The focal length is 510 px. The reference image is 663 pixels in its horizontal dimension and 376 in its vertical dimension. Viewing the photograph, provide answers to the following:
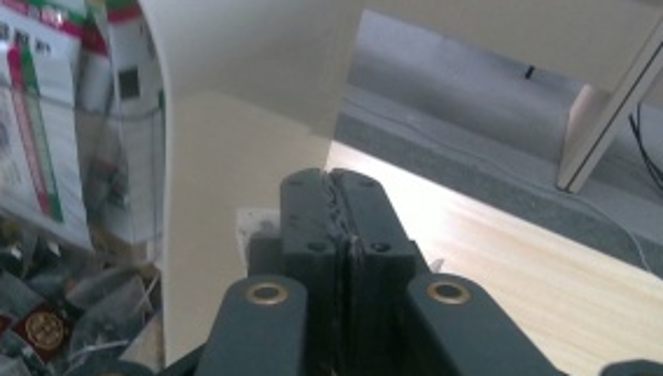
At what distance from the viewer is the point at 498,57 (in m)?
2.263

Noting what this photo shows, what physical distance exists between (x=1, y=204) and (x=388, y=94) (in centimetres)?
178.4

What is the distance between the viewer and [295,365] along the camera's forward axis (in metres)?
0.059

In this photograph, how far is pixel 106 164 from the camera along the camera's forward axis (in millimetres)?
139

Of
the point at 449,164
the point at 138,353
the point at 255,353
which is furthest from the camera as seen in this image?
the point at 449,164

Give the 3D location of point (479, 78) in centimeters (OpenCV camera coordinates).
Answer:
(58.9, -44.2, 209.3)

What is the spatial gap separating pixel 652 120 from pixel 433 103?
863 mm

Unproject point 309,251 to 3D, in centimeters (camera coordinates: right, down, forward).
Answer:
(-0.4, 1.0, 8.4)

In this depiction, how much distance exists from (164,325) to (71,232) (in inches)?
2.00

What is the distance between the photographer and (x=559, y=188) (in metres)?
1.646

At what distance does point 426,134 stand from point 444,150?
0.090 m

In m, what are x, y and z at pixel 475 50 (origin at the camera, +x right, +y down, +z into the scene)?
(0.622, -0.604, 2.276)

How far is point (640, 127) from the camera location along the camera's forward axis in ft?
6.521

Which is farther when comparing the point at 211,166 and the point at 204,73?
the point at 211,166

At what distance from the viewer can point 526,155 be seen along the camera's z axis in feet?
5.752

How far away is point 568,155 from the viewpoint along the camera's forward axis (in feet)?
5.515

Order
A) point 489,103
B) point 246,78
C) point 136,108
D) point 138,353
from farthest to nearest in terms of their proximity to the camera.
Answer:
point 489,103, point 138,353, point 246,78, point 136,108

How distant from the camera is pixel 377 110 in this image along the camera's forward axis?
1.782 meters

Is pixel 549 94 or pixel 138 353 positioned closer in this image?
pixel 138 353

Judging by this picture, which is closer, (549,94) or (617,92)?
(617,92)

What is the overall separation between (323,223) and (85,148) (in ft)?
0.258

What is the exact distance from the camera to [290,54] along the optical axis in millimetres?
181
